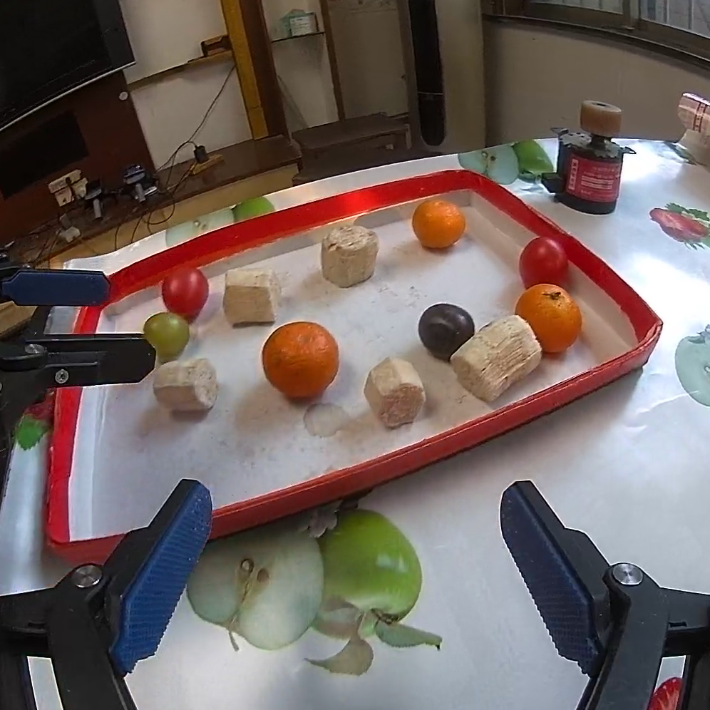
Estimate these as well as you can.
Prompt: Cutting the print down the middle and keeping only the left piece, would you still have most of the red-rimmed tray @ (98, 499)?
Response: Yes

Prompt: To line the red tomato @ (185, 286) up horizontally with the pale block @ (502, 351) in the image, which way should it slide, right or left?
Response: Right

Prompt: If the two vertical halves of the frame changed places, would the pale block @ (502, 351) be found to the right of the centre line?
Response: No

